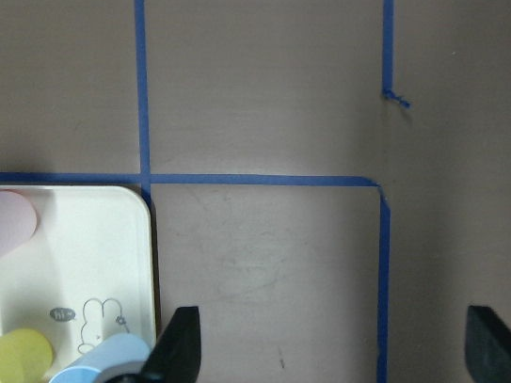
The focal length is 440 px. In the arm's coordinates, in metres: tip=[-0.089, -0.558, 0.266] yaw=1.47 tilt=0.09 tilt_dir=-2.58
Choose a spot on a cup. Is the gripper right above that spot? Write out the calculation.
Cup: pixel (122, 354)
Spot straight below the gripper: (333, 204)
Error right in the image ≈ -0.201 m
Error up in the image ≈ -0.135 m
Image right, in the arm's axes = (cos(yaw), sin(yaw)) = (cos(1.47), sin(1.47)) = (0.101, 0.995)
Image up, in the arm's axes = (-sin(yaw), cos(yaw)) = (-0.995, 0.101)
Move = error right × image right + error up × image up = -0.201 × (0.101, 0.995) + (-0.135) × (-0.995, 0.101) = (0.114, -0.214) m
New position = tip + move = (-0.089, -0.558) + (0.114, -0.214) = (0.025, -0.772) m
Distance to move = √(0.114² + (-0.214)²) = 0.242 m
Lined up (within 0.02 m)? 0.242 ≥ 0.02, so no
